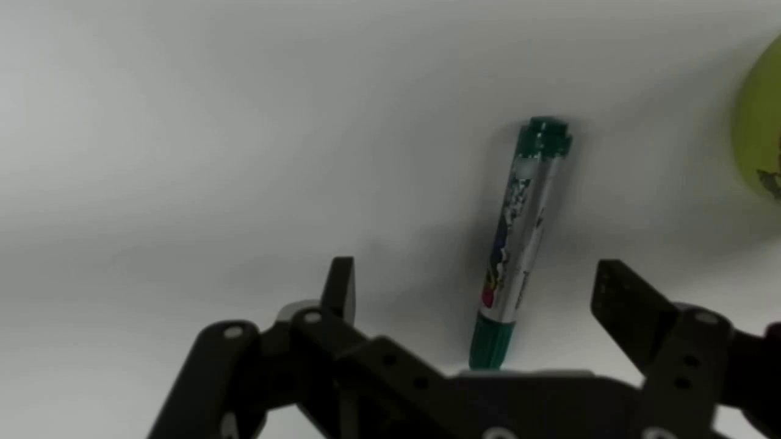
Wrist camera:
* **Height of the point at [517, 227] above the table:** 17 mm.
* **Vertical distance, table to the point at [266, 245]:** 0 mm.
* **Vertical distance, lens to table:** 184 mm.
